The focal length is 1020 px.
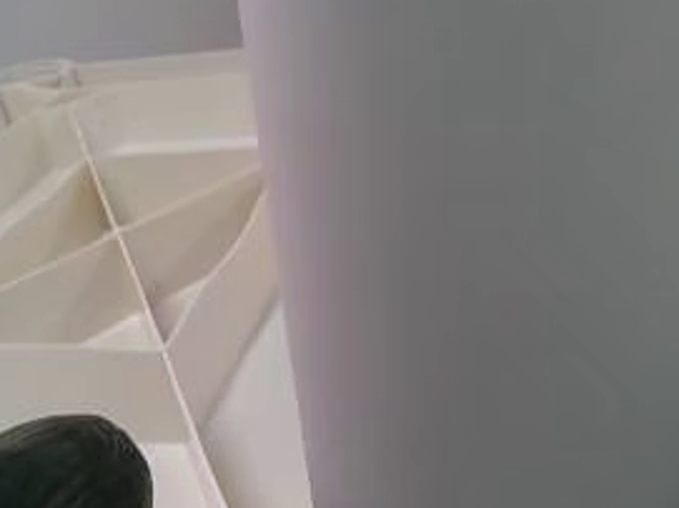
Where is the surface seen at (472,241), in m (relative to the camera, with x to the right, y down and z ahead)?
(0.009, -0.001, 0.066)

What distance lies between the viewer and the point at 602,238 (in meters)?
0.065

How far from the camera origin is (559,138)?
0.063 meters

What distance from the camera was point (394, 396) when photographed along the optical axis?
0.238 feet

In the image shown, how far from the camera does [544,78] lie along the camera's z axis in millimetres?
62

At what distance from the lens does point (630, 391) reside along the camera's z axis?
69 mm

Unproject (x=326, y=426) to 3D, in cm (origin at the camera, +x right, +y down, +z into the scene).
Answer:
(-0.1, 1.4, 7.9)

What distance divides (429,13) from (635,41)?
1.3 cm

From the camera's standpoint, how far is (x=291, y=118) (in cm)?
7.1

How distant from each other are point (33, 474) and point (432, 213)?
3.8 cm

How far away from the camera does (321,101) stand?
6.8 centimetres

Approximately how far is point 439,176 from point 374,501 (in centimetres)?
2.8

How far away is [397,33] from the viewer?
63mm

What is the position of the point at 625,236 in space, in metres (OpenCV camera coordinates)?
(0.018, -0.001, 0.066)

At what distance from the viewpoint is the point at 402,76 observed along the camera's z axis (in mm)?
64
